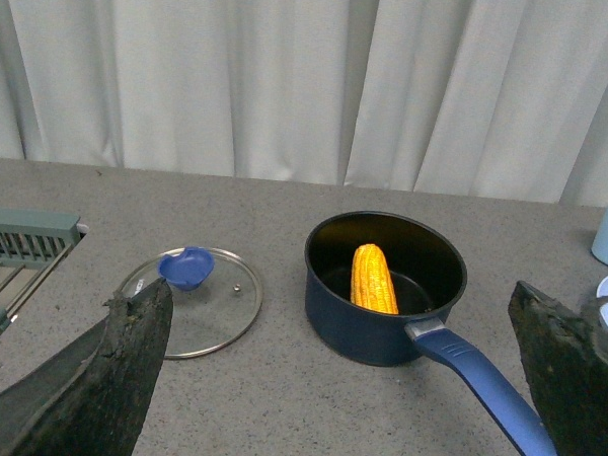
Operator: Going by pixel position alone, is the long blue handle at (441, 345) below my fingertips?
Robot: Yes.
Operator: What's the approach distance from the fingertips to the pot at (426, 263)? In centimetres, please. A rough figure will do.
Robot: Around 31 centimetres forward.
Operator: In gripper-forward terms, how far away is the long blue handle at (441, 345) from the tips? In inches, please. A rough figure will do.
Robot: The long blue handle at (441, 345) is 6 inches ahead.
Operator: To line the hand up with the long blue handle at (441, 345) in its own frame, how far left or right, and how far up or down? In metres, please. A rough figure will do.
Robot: The sideways and vertical offset from the gripper's axis to the long blue handle at (441, 345) is 0.11 metres right and 0.19 metres down.
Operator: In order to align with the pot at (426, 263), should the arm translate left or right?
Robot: Should be right.
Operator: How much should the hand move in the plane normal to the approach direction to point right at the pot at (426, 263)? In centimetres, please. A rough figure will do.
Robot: To line the gripper up with the pot at (426, 263) in its own frame, it should move 14 centimetres right and 22 centimetres down.
